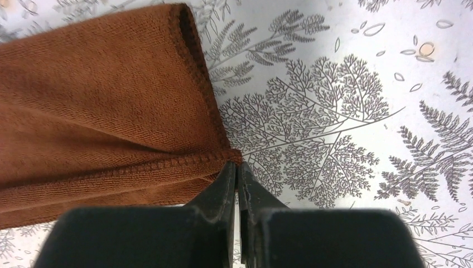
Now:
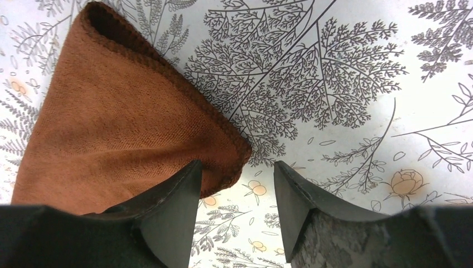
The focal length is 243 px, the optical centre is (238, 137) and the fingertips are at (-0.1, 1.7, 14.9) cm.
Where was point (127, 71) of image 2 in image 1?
[170, 73]
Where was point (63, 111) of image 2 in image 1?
[52, 59]
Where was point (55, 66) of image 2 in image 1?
[85, 17]
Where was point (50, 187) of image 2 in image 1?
out of view
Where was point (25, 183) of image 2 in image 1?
out of view
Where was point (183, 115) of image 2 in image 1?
[200, 137]
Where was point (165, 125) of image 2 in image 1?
[176, 136]
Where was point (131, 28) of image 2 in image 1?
[198, 42]
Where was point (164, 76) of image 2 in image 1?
[204, 99]
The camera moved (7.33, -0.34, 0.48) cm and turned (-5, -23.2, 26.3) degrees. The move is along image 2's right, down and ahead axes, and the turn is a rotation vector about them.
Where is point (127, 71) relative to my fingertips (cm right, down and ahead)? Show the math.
In image 1: (170, 73)
Lens distortion: small
Corrected for the turn = (170, 73) rotated by (5, 23.2, -26.3) degrees = (241, 68)
Disparity in x = 241 − 127 = 114 px
Pixels from centre = 241 − 238 = 3 px
Depth = (focal length × move right − pixels from centre × move ahead) ÷ disparity = (243 × 7.33 − 3 × 0.48) ÷ 114 = (1781.19 − 1.44) ÷ 114 = 1779.75 ÷ 114 = 15.6 cm
Right of the camera = (x − centre x) × depth ÷ focal length = (127 − 238) × 15.6 ÷ 243 = -7.1 cm
Down from the camera = (y − centre y) × depth ÷ focal length = (71 − 137) × 15.6 ÷ 243 = -4.2 cm
Offset = (right, down, depth) − fingertips = (-7.1, -4.2, 15.6) − (-0.1, 1.7, 14.9) = (-7.0, -5.9, 0.7) cm
Between the fingers? no
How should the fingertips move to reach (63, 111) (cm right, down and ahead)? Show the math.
In image 1: (52, 59)
Lens distortion: small
Corrected for the turn = (52, 59) rotated by (5, 23.2, -26.3) degrees = (157, 109)
Disparity in x = 157 − 63 = 94 px
Pixels from centre = 157 − 238 = -81 px
Depth = (focal length × move right − pixels from centre × move ahead) ÷ disparity = (243 × 7.33 − (-81) × 0.48) ÷ 94 = (1781.19 − (-38.88)) ÷ 94 = 1820.07 ÷ 94 = 19.4 cm
Right of the camera ≈ -14.2 cm
Down from the camera ≈ -2.0 cm
Offset = (right, down, depth) − fingertips = (-14.2, -2.0, 19.4) − (-0.1, 1.7, 14.9) = (-14.1, -3.7, 4.5) cm
Between the fingers? no
